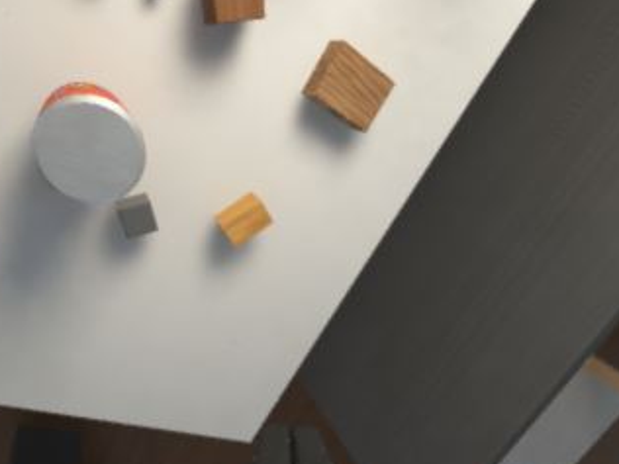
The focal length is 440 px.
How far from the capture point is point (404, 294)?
2.674 feet

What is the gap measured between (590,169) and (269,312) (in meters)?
0.484

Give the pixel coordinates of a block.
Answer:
[243, 220]

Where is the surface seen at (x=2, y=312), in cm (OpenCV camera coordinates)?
(-30.2, 7.8, 39.2)

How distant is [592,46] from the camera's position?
0.744 metres

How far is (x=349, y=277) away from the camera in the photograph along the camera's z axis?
1.891ft

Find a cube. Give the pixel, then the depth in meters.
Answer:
[136, 216], 0.391 meters

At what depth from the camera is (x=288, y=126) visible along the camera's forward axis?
463 millimetres

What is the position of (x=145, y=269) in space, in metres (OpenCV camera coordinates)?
(-0.174, 0.039, 0.445)

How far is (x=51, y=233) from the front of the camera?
390mm

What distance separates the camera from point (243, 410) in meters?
0.583

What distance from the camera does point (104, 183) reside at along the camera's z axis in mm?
295

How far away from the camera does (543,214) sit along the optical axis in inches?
27.11

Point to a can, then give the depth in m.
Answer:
(87, 145), 0.282 m
